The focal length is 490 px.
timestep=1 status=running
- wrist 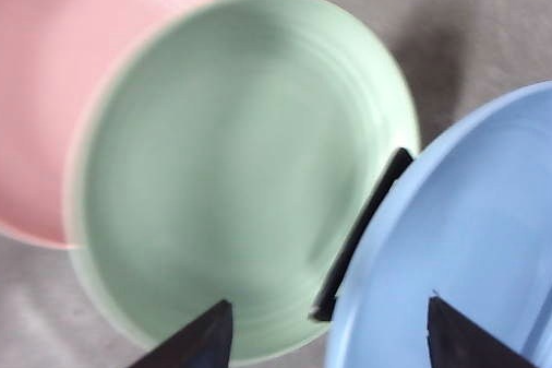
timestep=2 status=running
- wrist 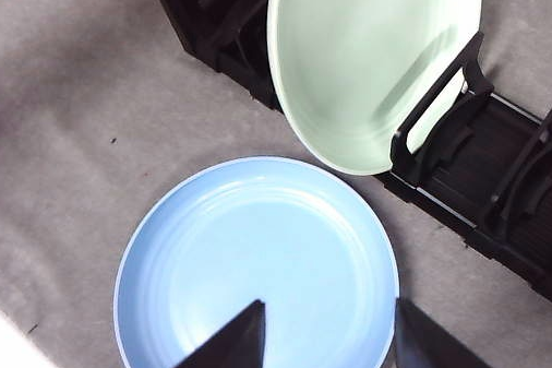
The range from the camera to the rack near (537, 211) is 0.374 m.
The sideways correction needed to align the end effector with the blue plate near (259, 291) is 0.051 m to the left.
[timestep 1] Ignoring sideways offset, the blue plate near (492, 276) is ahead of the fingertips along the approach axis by 0.095 m.
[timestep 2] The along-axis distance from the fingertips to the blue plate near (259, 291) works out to 0.213 m.
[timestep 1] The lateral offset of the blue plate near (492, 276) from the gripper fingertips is 0.076 m to the right.
